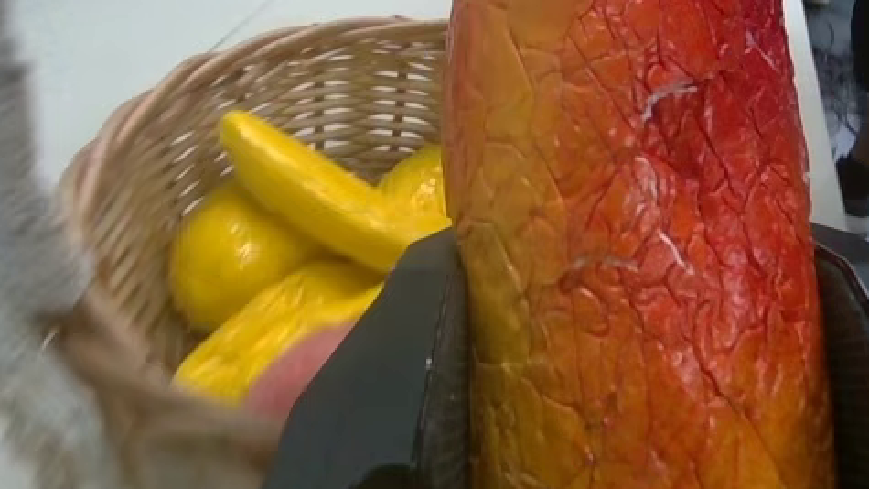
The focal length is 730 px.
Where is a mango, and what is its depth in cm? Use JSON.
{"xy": [643, 242], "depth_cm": 6.9}
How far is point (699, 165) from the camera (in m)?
0.072
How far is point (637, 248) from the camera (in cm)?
6.9
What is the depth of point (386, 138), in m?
0.304
